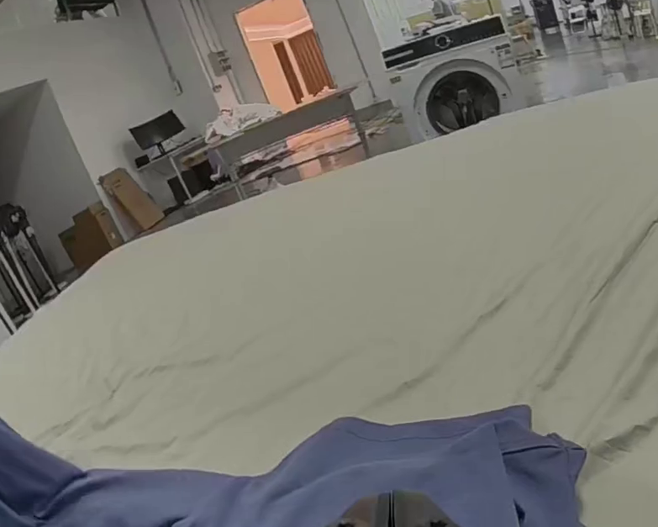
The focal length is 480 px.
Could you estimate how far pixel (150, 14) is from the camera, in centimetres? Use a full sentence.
Looking through the camera, pixel (150, 14) is about 641.3 centimetres away.
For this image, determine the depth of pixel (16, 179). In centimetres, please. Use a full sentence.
Pixel (16, 179) appears at a camera distance of 583.6 centimetres.
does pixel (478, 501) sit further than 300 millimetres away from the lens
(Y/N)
N.
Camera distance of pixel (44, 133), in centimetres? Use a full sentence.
Along the camera's viewing axis, pixel (44, 133) is 538.7 centimetres out.
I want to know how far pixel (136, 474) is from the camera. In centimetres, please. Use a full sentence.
The z-distance from the camera to pixel (136, 474) is 38.5 centimetres.
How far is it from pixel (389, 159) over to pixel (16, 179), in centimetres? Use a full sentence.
The distance from pixel (389, 159) to pixel (16, 179) is 662.9 centimetres.
